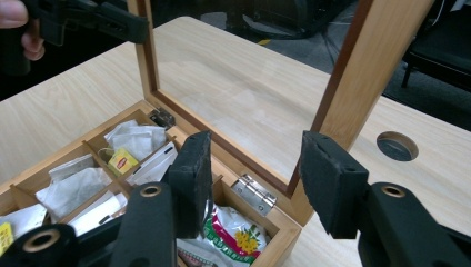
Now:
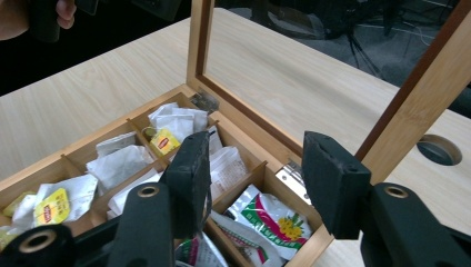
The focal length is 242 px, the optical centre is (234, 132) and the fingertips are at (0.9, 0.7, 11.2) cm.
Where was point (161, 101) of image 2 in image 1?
[118, 120]
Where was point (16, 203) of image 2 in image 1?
out of view
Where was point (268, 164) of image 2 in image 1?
[223, 177]
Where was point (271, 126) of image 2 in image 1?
[224, 140]
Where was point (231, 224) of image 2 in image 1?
[185, 243]
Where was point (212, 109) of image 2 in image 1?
[170, 125]
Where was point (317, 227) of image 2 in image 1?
[271, 238]
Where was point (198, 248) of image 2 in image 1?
out of view
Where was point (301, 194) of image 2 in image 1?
[256, 205]
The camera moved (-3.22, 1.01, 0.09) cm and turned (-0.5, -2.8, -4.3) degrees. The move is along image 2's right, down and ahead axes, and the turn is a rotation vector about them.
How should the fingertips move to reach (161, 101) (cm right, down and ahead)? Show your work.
In image 1: (118, 120)
Lens distortion: small
Corrected for the turn = (118, 120) rotated by (0.5, 2.8, 4.3) degrees = (133, 110)
Disparity in x = 133 - 161 = -28 px
Pixels from centre = 133 - 234 = -101 px
Depth = (focal length × move right - pixels from centre × move ahead) / disparity = (242 × (-3.22) - (-101) × 0.09) / (-28) = (-779.24 - (-9.09)) / (-28) = -770.15 / (-28) = 27.5 cm
Right of the camera = (x - centre x) × depth / focal length = (161 - 234) × 27.5 / 242 = -8.3 cm
Down from the camera = (y - centre y) × depth / focal length = (101 - 132) × 27.5 / 242 = -3.5 cm
From the fingertips = (right, down, depth) - fingertips = (-8.3, -3.5, 27.5) - (0.9, 0.7, 11.2) = (-9.2, -4.2, 16.3) cm
Between the fingers? no
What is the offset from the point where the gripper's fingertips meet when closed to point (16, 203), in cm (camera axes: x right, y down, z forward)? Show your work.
In image 1: out of view, so can't triangulate
Estimated depth ≈ 22.4 cm
Right of the camera ≈ -20.4 cm
Down from the camera ≈ 6.5 cm
From the fingertips = (right, down, depth) - fingertips = (-20.4, 6.5, 22.4) - (0.9, 0.7, 11.2) = (-21.3, 5.8, 11.2) cm
Between the fingers? no
